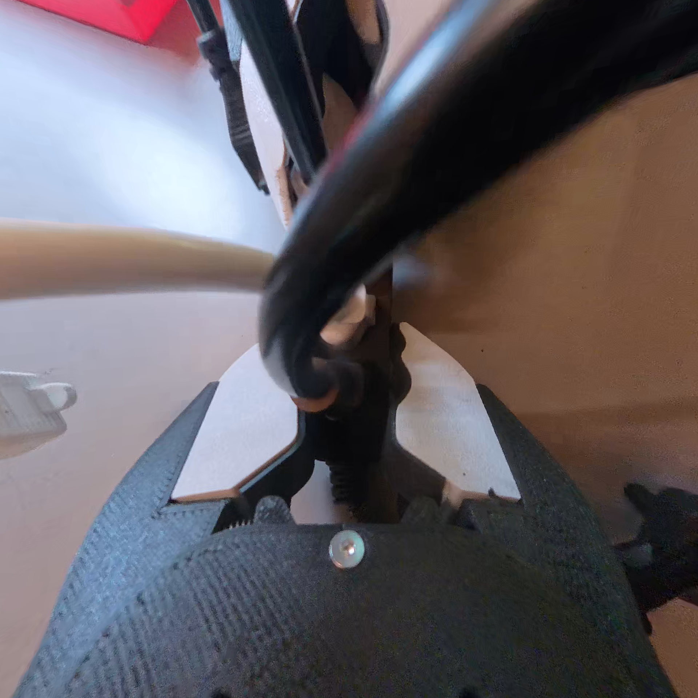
Input: What's farther from the viewpoint: point x=262, y=190 or point x=531, y=378? Return JSON.
Output: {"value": "point x=262, y=190"}
Input: Please estimate how far point x=262, y=190 lies from point x=623, y=352. Measure in centimeters. Return JSON.
Output: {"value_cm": 21.5}
Input: How far do you reckon point x=374, y=336 is from point x=558, y=295 in centimeters? Return JSON.
Output: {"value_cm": 10.9}
Input: quick check: point x=374, y=336 or point x=474, y=263 closer to cam? Return JSON.
Output: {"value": "point x=374, y=336"}
Input: From the camera, how far is point x=623, y=352 in centimeters? Return JSON.
Output: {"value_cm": 14.6}
Input: How far does point x=558, y=295 lie from the point of view of this shot in centimeters? Return JSON.
Output: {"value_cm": 15.6}
Input: Range to point x=688, y=280 in centimeters? Return JSON.
Output: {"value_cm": 14.9}
